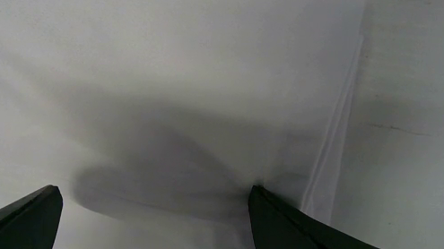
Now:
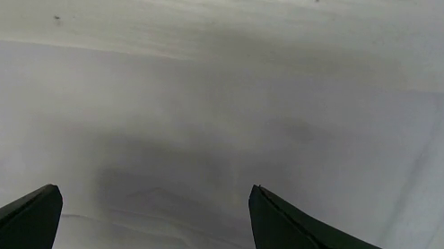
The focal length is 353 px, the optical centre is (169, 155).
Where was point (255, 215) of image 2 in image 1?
on the gripper
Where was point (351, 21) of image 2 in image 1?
out of view
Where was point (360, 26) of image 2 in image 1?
out of view
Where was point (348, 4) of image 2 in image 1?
out of view
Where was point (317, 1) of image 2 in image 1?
out of view
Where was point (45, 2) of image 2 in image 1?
out of view
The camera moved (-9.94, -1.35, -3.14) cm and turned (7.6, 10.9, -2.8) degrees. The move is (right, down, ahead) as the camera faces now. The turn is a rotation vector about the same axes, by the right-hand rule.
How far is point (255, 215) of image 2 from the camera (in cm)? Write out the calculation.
In image 1: it moves with the camera, so can't triangulate
Depth by eye ~ 14.4 cm
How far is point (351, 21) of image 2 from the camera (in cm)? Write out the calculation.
In image 1: out of view, so can't triangulate
Depth by eye ~ 14.7 cm
